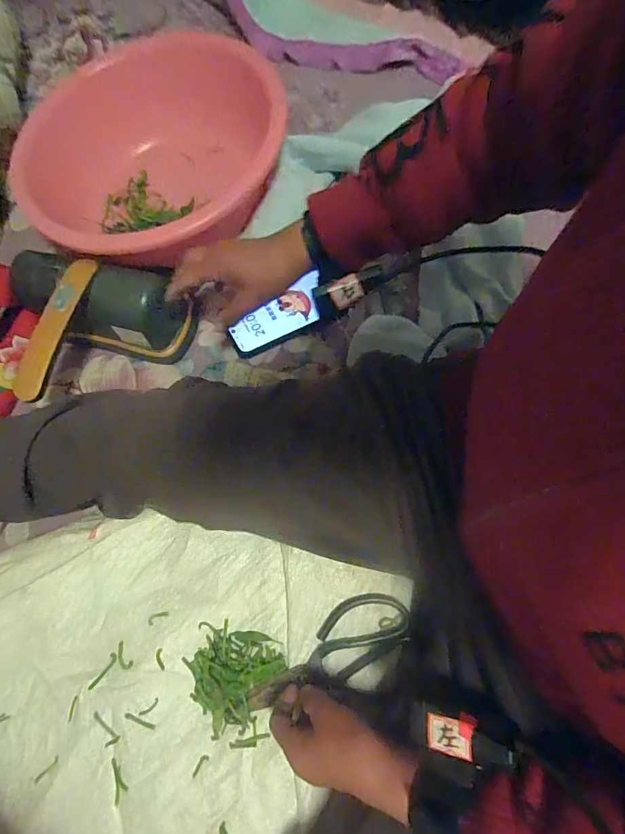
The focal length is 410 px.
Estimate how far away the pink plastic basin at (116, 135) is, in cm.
54.0
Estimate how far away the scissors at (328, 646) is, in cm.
41.7
